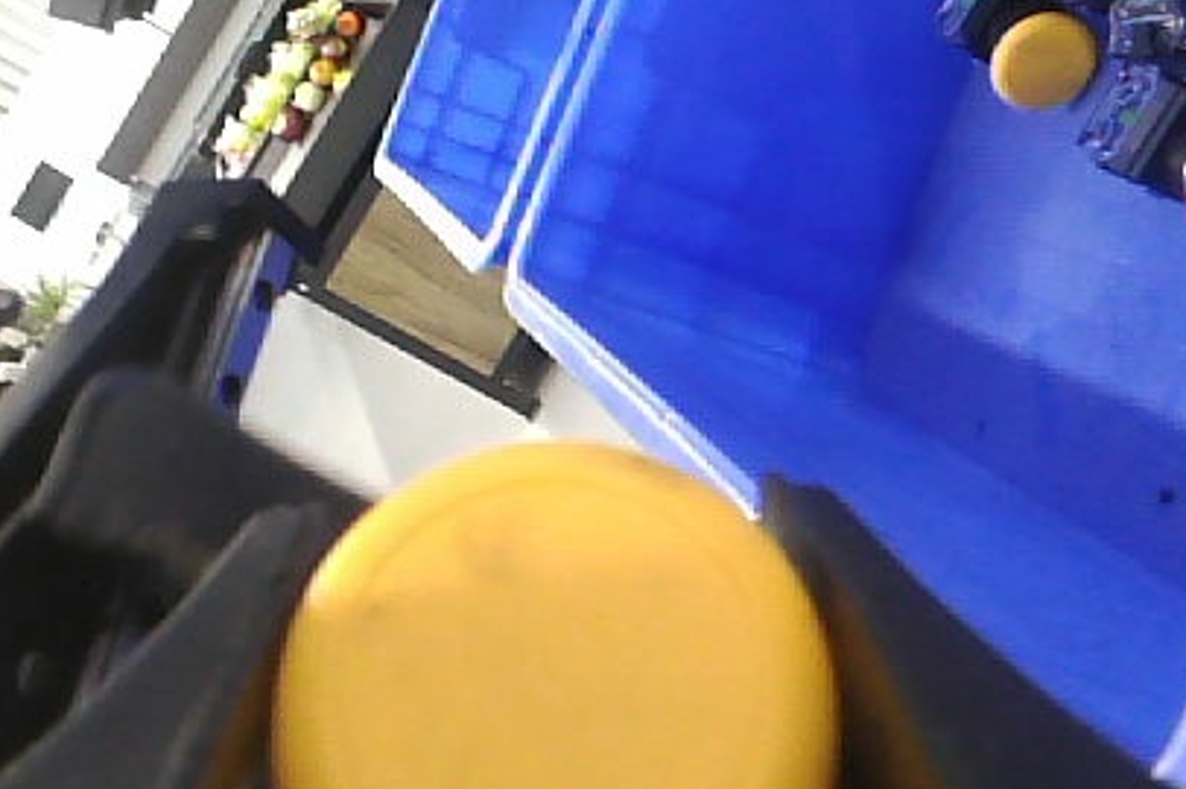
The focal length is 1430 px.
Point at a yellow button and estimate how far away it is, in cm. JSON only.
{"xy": [556, 714], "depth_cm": 9.1}
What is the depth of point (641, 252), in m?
0.595
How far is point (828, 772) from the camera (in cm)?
9.0
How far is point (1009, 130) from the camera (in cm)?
57.1
